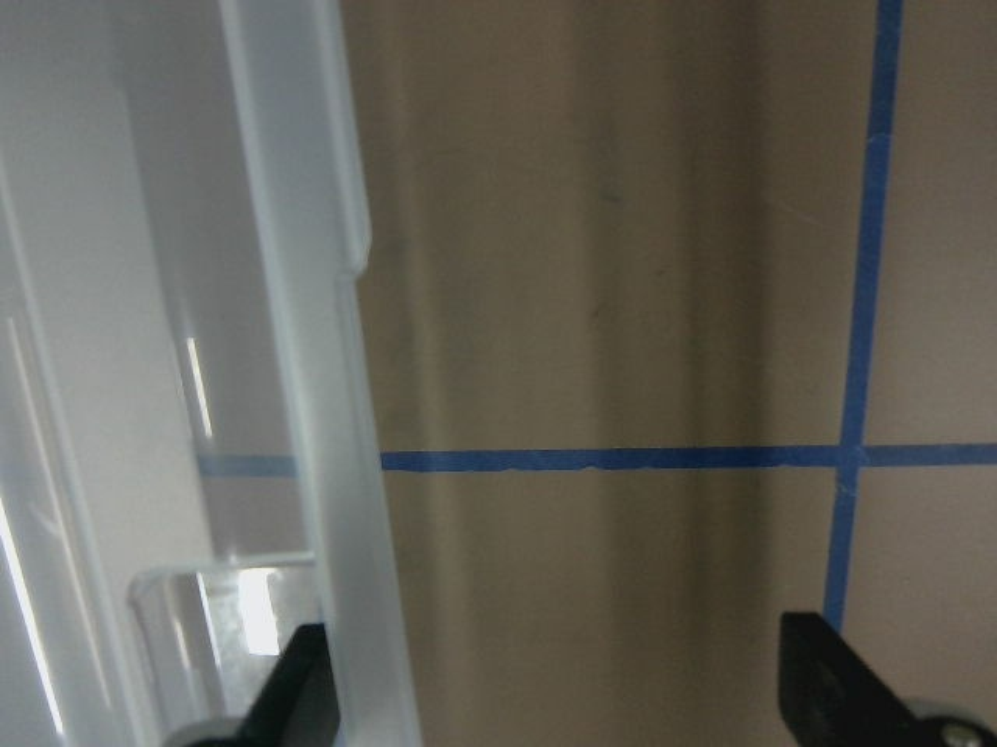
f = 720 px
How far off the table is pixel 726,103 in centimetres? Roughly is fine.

about 0cm

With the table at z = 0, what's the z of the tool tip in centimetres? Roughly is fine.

about 16cm

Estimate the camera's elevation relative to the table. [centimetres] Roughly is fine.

about 31cm

